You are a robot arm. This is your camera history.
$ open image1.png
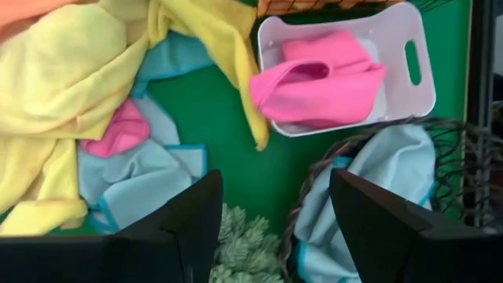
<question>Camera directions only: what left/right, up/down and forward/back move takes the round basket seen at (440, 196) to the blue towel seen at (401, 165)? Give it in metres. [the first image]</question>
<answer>Left 0.103m / up 0.051m / back 0.080m</answer>
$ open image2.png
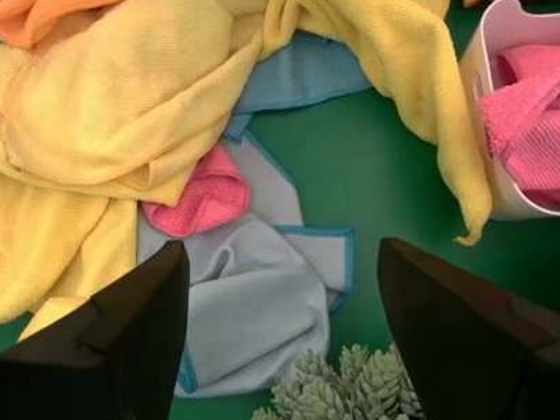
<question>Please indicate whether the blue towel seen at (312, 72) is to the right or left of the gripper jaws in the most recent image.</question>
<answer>Right</answer>
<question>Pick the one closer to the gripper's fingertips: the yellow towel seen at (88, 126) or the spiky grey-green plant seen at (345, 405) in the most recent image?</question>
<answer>The spiky grey-green plant</answer>
